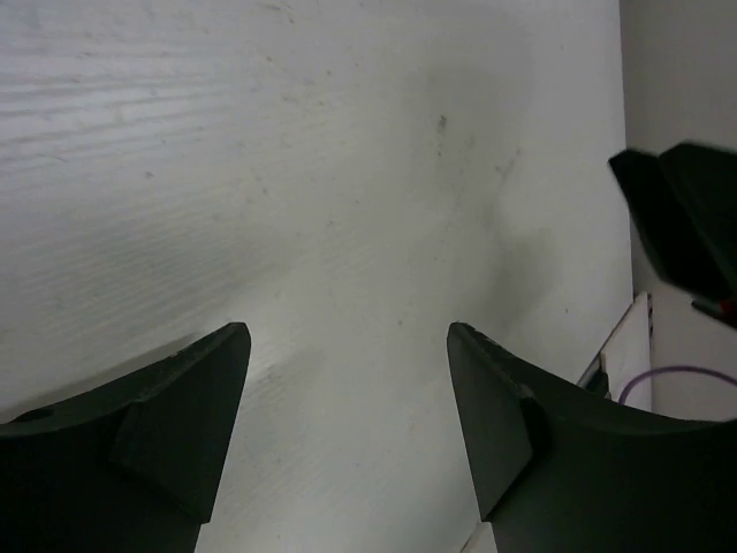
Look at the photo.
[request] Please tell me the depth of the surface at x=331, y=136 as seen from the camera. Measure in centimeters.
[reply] Somewhere near 19.8 cm.
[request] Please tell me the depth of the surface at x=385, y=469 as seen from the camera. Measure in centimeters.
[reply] Somewhere near 23.8 cm.
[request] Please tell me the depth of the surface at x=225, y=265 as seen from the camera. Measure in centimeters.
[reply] Somewhere near 16.4 cm.
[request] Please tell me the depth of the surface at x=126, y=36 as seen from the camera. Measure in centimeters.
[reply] Somewhere near 13.6 cm.
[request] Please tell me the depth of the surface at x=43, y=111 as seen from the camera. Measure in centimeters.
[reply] Somewhere near 12.2 cm.
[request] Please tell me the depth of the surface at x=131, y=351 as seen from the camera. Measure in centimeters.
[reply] Somewhere near 14.2 cm.
